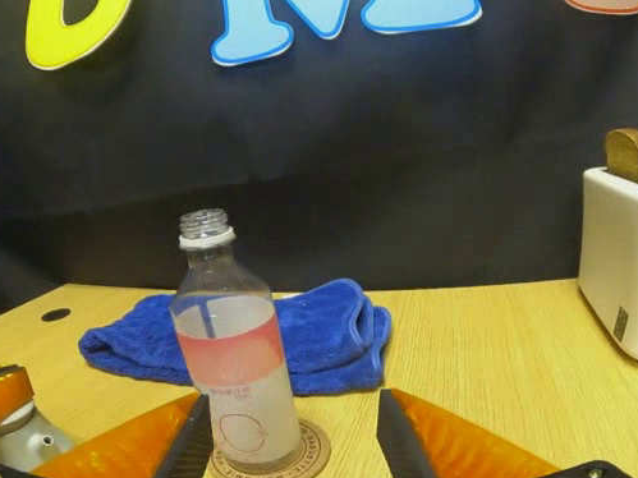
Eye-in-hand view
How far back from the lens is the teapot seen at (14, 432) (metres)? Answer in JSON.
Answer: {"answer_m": 0.186}
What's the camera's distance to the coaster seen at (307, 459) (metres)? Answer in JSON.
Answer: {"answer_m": 0.245}
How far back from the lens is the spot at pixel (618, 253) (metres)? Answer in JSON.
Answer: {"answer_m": 0.295}
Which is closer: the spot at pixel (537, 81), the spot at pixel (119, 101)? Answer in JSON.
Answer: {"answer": "spot at pixel (537, 81)"}
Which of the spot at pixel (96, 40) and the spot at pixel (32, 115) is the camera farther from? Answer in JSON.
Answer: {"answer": "spot at pixel (32, 115)"}
